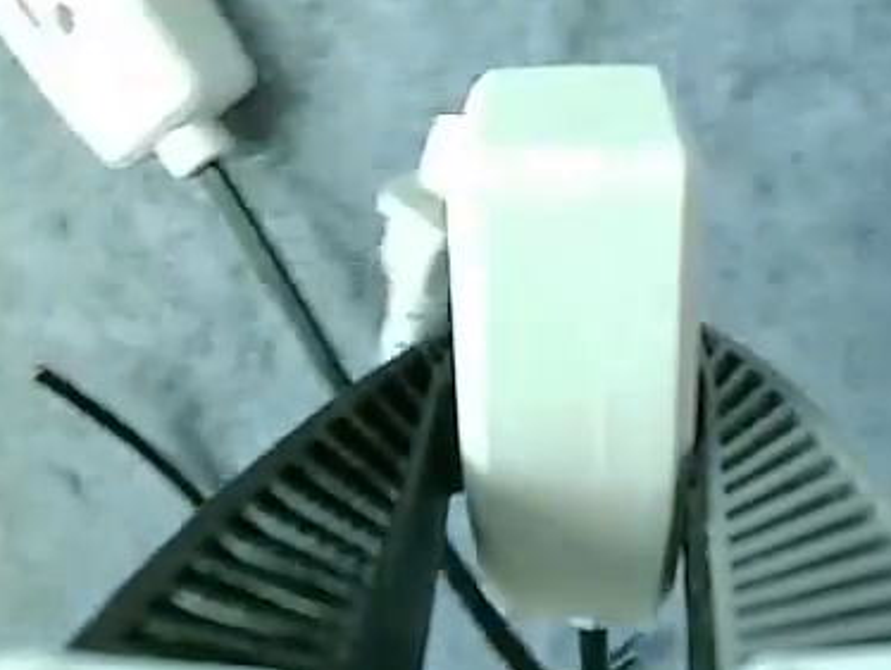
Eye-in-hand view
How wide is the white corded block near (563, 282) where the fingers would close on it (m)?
~0.024 m
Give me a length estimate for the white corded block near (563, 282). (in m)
~0.060 m
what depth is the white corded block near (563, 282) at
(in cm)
~10.0 cm
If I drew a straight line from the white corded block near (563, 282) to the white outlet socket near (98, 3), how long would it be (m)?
~0.116 m
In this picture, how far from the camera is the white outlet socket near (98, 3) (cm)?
~17.8 cm
